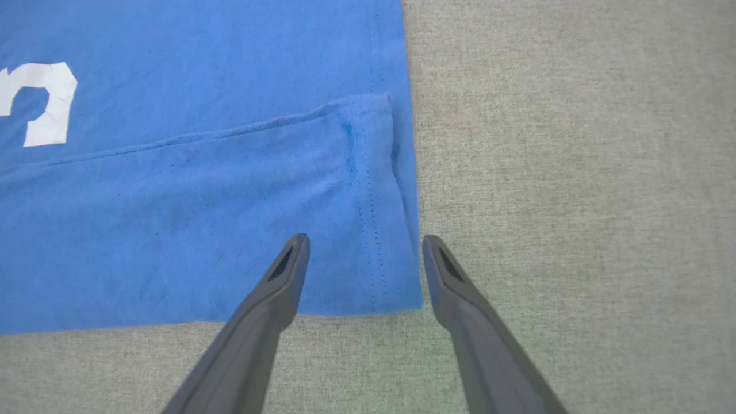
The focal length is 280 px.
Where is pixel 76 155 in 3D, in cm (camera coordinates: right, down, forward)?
(-14.6, -2.5, 13.8)

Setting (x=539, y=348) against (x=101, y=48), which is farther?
(x=101, y=48)

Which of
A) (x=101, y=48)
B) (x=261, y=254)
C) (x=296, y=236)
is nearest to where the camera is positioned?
(x=296, y=236)

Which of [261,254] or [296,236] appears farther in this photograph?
[261,254]

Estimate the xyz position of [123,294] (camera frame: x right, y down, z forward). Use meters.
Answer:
(-0.110, 0.041, 0.126)

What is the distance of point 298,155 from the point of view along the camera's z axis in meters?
0.129

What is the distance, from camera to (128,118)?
14.2cm

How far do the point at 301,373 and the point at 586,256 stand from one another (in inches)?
5.37

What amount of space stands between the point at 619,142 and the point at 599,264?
59mm

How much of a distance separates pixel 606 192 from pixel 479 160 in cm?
5.9

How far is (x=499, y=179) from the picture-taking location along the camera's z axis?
12.9 centimetres

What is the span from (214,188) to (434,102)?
110 millimetres

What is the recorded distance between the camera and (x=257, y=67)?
5.59 inches

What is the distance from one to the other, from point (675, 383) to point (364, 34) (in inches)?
8.47

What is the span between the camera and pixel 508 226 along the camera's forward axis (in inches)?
4.91

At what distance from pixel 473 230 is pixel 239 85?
0.434ft

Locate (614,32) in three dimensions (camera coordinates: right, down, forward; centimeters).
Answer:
(13.1, -9.1, 14.2)

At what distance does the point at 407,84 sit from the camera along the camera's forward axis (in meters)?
0.137

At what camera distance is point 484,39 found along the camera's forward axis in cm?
14.3

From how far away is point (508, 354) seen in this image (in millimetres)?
60

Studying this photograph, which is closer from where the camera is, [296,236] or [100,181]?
[296,236]

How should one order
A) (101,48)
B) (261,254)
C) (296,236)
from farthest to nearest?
(101,48) > (261,254) > (296,236)

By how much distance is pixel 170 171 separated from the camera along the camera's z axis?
0.131m
